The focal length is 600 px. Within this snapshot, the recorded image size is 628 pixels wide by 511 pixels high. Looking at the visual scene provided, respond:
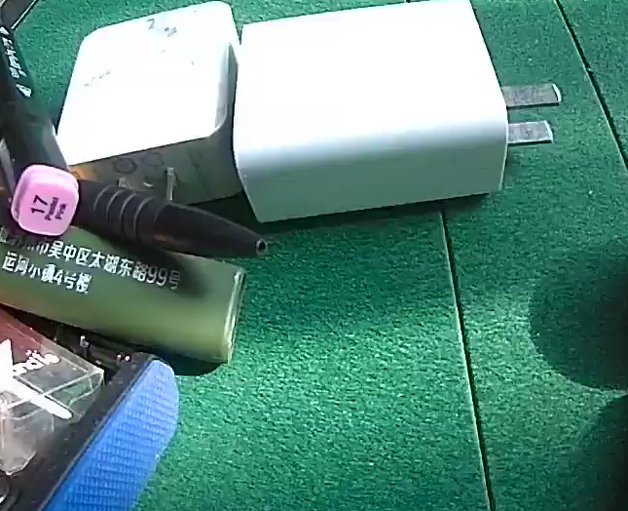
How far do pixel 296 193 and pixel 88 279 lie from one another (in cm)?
4.8

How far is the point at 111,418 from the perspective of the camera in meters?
0.095

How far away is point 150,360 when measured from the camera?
0.111 m

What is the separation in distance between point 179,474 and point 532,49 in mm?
145

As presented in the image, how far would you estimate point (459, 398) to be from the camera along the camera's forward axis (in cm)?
11.3

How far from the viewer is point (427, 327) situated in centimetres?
12.2

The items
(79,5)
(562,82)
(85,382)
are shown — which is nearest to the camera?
(85,382)

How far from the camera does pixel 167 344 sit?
0.386 feet

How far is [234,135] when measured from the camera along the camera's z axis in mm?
119

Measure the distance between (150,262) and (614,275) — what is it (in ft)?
0.324

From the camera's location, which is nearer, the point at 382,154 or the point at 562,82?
the point at 382,154

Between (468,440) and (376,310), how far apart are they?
33mm

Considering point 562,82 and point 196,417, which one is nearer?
point 196,417

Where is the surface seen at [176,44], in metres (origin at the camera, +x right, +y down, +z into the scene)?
(-0.036, -0.052, 0.143)

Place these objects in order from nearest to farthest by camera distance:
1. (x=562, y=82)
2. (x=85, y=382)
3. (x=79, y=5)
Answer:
(x=85, y=382) < (x=562, y=82) < (x=79, y=5)

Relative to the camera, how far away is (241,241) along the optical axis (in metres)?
0.106

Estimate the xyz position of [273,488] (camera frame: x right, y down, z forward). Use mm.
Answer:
(-9, 45, 111)

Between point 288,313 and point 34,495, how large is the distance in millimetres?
68

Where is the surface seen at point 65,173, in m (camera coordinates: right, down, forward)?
(-0.051, -0.015, 0.114)

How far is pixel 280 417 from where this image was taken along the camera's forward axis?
0.385ft

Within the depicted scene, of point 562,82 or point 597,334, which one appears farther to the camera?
point 562,82

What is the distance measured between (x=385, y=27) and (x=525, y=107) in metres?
0.046

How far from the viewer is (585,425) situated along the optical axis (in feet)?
0.346
